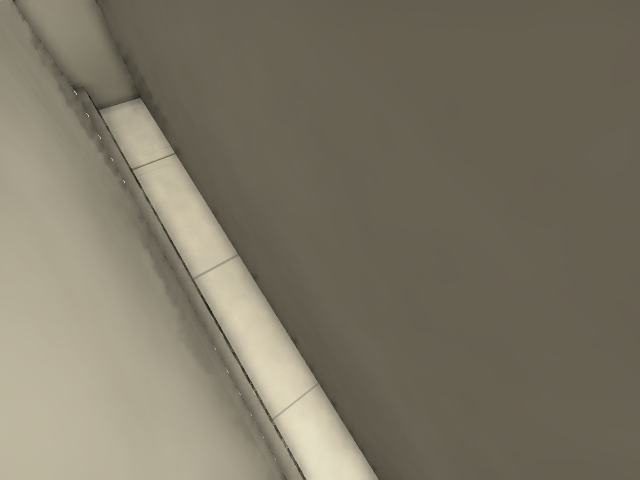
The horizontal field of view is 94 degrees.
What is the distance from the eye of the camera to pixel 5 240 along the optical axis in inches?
6.20

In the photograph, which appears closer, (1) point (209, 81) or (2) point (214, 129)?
(1) point (209, 81)

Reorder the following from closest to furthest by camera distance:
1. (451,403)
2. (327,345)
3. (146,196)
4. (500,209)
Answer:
(500,209), (451,403), (327,345), (146,196)

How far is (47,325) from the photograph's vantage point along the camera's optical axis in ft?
0.496

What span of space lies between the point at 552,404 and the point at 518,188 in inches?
4.28

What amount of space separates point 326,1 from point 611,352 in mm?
180

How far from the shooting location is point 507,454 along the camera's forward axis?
193 millimetres

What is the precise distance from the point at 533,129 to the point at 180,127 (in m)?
0.730

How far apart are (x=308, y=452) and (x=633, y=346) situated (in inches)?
33.45

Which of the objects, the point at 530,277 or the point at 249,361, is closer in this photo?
the point at 530,277

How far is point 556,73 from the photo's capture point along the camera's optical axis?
8.0 centimetres

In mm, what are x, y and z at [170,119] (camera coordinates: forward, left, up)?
(746, 375, 302)

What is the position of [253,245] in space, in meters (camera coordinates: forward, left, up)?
(0.625, 0.140, -0.012)

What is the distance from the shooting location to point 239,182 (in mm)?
451

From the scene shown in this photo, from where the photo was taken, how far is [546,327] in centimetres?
12.1

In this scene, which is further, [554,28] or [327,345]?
[327,345]

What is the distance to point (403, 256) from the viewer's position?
0.596 ft

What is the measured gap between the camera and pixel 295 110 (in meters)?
0.205

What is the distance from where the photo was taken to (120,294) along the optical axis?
11.24 inches

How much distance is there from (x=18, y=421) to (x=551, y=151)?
199mm

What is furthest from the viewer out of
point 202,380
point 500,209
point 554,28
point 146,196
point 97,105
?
point 97,105

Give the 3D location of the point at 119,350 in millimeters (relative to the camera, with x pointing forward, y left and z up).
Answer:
(215, 145, -80)

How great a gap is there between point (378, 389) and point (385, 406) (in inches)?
1.24
